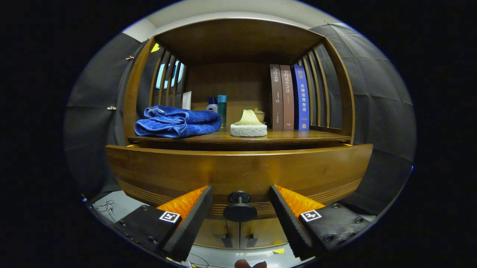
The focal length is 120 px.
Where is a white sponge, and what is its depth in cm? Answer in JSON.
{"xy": [246, 130], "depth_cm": 21.6}
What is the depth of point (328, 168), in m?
0.138
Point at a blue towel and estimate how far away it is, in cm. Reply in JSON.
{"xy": [158, 127], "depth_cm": 19.3}
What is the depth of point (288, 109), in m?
0.371
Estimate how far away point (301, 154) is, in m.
0.134
